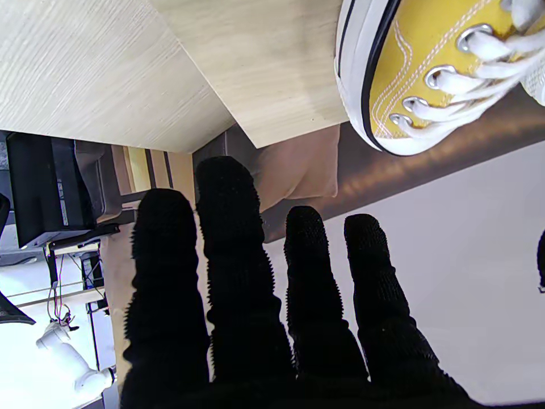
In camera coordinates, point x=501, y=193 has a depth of 27.7cm.
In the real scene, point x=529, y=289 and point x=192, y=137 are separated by 48.5cm, point to point.
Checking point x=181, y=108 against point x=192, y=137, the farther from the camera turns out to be point x=192, y=137.
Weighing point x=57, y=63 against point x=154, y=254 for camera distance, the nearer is point x=154, y=254.
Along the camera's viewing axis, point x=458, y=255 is 29.3cm out.
